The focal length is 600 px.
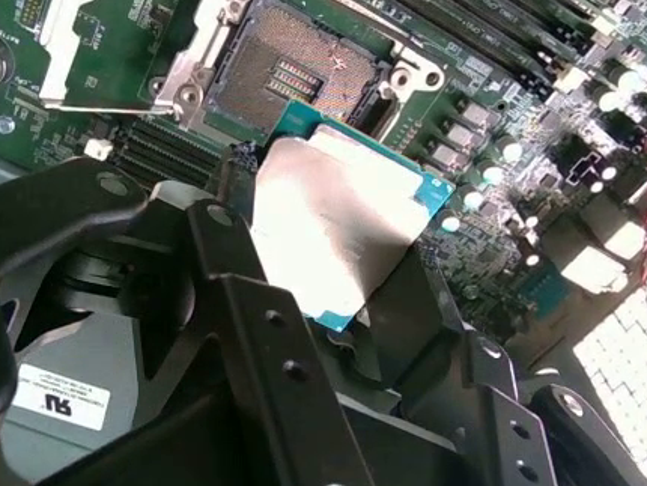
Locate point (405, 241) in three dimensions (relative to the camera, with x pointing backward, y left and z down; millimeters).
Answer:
(-152, -20, 0)

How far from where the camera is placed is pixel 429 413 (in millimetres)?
116

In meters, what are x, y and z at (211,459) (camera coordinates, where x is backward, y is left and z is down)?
(-0.068, 0.013, 0.025)

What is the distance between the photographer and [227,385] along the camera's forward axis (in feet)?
0.262

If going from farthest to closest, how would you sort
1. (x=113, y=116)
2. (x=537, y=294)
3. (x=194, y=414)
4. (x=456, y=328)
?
(x=537, y=294), (x=113, y=116), (x=456, y=328), (x=194, y=414)

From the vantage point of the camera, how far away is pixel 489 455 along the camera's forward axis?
0.284ft

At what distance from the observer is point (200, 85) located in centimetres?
23.6

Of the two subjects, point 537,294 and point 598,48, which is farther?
point 537,294

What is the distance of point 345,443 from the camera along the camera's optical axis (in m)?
0.071

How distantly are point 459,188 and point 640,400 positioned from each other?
0.364 ft

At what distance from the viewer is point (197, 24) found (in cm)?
21.4

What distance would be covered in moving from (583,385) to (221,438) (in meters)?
0.232

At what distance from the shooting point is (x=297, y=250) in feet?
0.496

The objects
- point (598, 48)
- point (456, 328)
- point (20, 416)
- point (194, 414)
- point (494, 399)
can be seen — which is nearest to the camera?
point (194, 414)

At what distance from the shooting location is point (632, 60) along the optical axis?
243mm

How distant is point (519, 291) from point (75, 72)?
230mm

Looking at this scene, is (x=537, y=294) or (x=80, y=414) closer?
(x=80, y=414)

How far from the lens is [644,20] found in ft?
0.774

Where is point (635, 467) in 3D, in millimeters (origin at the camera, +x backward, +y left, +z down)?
(-105, -54, 39)

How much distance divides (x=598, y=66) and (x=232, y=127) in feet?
0.485

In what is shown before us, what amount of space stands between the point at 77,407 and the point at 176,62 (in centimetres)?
12.8

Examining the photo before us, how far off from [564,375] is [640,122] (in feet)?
0.372
